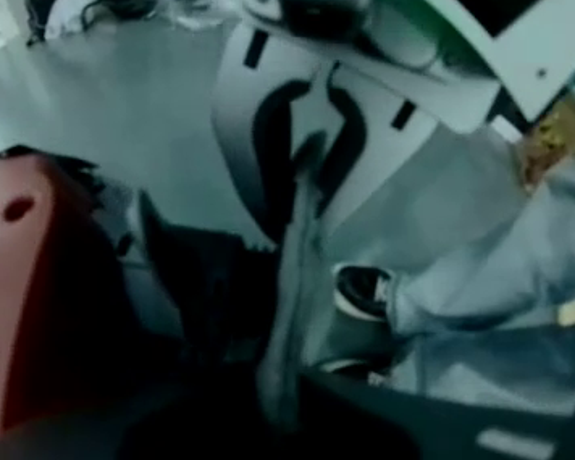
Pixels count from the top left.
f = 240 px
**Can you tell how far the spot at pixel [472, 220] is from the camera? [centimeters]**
~69.5 cm

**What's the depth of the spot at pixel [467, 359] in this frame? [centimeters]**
~30.9 cm

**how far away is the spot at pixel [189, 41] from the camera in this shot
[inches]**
~35.8 in

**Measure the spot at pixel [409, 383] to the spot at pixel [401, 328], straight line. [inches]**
~4.5 in

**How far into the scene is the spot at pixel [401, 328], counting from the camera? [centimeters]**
~44.6 cm

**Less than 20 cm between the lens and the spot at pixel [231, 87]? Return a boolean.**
True

